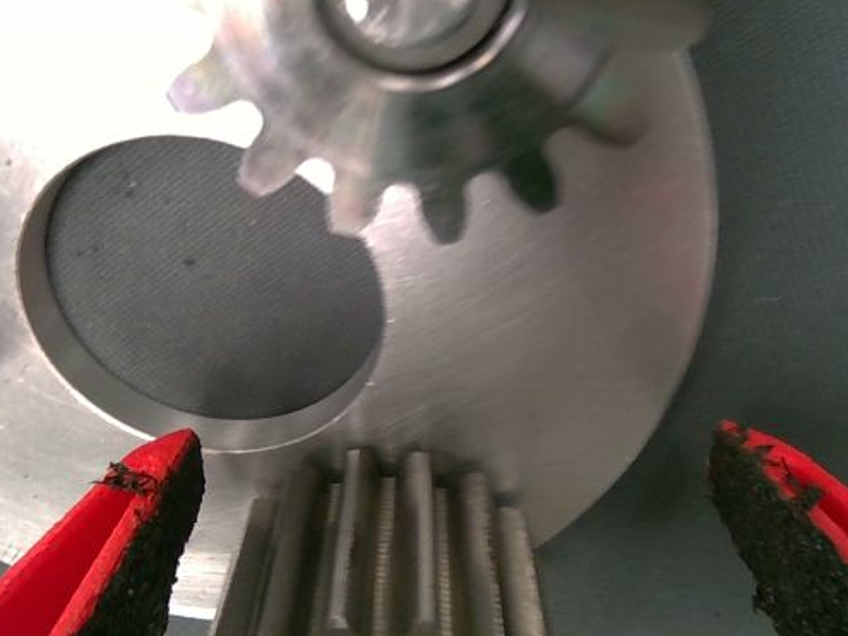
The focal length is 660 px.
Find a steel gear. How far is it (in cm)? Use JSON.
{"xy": [377, 582], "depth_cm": 8.4}
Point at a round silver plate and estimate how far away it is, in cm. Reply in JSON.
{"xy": [19, 28], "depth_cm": 7.2}
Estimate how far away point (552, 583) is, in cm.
12.0
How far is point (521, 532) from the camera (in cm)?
9.9
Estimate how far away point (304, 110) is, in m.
0.06
